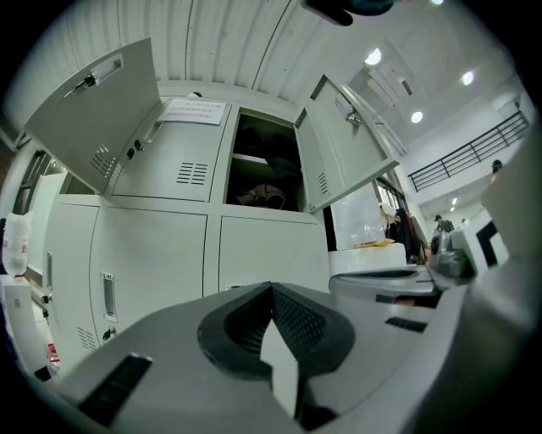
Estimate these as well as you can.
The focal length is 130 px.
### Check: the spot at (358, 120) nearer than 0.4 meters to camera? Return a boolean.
true

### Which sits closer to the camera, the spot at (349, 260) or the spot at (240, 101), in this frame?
the spot at (349, 260)

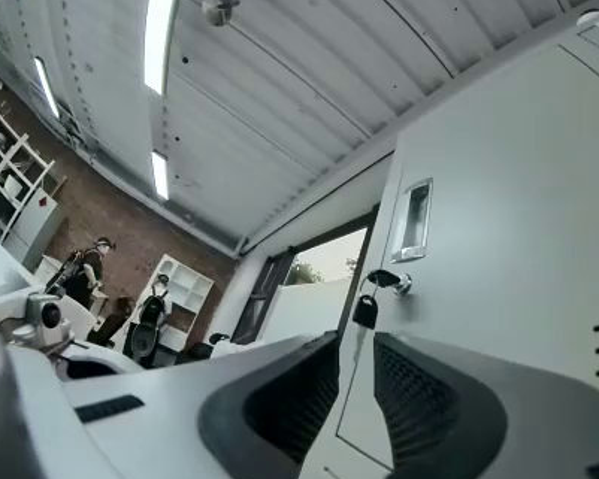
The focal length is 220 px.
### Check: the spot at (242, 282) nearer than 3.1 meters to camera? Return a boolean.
false

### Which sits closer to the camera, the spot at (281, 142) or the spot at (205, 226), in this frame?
the spot at (281, 142)

